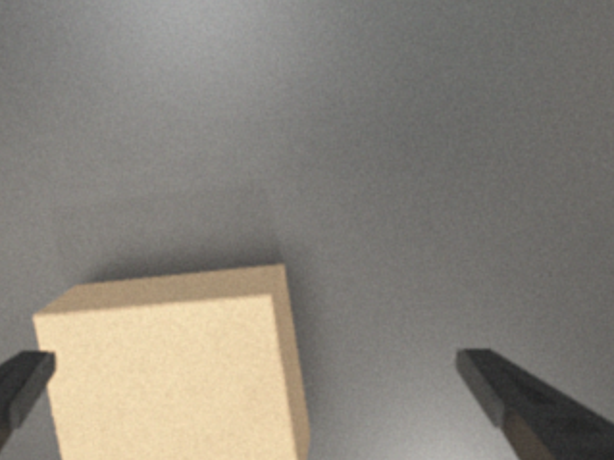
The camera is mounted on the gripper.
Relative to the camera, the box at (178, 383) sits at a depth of 0.20 m.
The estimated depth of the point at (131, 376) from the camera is 0.20 m.
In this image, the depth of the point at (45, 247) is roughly 0.23 m.
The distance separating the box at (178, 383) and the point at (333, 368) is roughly 0.06 m.
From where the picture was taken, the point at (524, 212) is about 0.21 m away.
